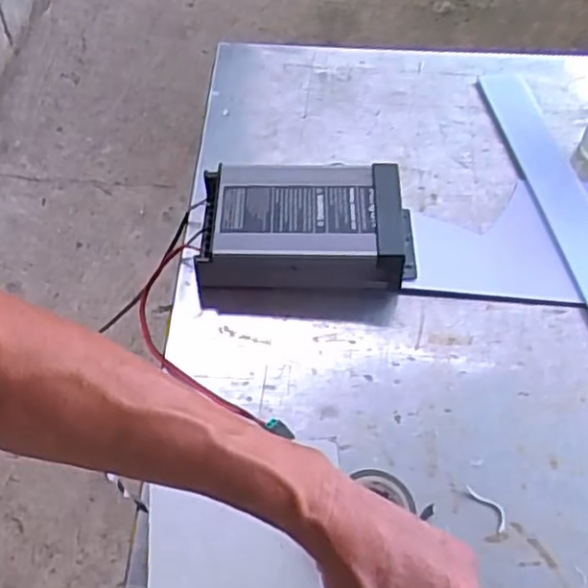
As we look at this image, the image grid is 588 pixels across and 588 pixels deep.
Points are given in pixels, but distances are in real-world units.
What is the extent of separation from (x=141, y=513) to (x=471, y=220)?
39.6 cm

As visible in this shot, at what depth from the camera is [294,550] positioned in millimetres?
461

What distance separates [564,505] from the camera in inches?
19.70

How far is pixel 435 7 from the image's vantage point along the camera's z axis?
7.447ft

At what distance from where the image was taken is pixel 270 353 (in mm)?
566

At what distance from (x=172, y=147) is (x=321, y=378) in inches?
54.17

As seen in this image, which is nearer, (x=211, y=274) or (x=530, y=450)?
(x=530, y=450)

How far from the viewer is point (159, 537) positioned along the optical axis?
18.53 inches

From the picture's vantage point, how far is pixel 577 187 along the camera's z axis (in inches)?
27.40

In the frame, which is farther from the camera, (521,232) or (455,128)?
(455,128)

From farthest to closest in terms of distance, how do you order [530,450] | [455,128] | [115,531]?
[115,531], [455,128], [530,450]

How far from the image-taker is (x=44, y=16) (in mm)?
2073

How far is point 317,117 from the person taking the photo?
739mm

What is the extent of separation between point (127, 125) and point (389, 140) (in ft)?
4.25

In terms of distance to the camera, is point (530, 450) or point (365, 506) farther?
point (530, 450)

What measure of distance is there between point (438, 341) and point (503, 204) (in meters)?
0.18

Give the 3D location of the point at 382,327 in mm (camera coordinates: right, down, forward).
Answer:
(74, 28, 582)

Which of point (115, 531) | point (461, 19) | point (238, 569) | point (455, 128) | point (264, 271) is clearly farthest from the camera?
point (461, 19)

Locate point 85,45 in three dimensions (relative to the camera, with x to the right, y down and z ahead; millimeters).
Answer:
(-638, -762, 2074)

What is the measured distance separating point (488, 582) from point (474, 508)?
1.96 inches

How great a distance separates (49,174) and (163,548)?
4.706ft

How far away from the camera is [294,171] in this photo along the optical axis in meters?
0.61

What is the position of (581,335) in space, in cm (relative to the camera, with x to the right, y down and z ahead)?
(24.1, 3.5, 58.8)
